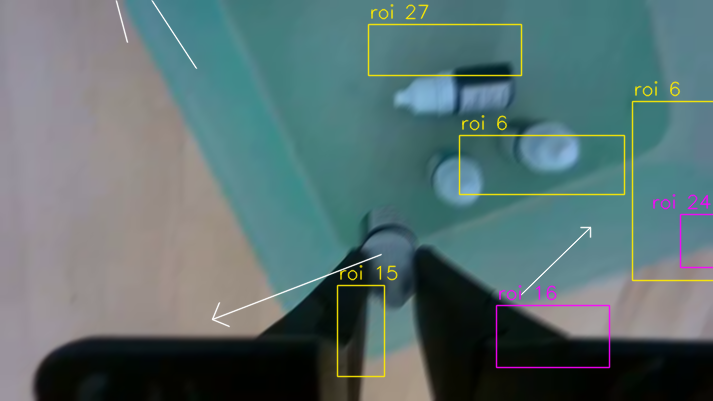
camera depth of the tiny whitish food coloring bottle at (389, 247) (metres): 0.098
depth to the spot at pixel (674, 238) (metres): 0.174
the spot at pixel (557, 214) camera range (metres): 0.175
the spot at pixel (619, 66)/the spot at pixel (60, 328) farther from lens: spot at pixel (60, 328)
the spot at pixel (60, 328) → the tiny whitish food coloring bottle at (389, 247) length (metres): 0.236
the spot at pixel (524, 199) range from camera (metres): 0.174
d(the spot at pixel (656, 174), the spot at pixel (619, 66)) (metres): 0.054
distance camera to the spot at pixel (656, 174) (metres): 0.166
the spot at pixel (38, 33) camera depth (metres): 0.173
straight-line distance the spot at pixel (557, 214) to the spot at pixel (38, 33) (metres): 0.267
